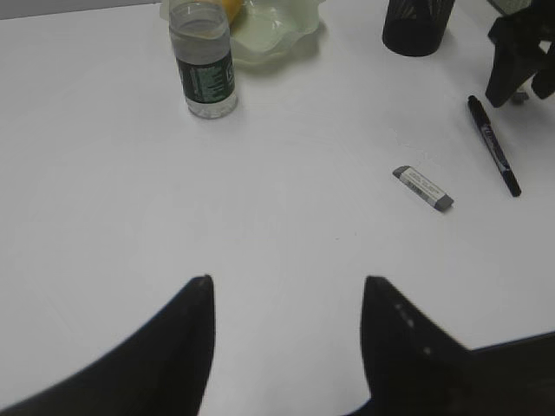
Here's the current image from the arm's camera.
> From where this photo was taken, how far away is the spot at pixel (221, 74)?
Around 44.9 centimeters.
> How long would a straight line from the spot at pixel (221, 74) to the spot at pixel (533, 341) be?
Around 37.3 centimeters.
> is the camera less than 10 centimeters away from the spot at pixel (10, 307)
No.
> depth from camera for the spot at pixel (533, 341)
Around 34.1 centimeters.
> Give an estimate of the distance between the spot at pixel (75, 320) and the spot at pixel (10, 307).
Around 5.8 centimeters.
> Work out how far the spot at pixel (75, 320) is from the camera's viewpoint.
Around 35.1 centimeters.
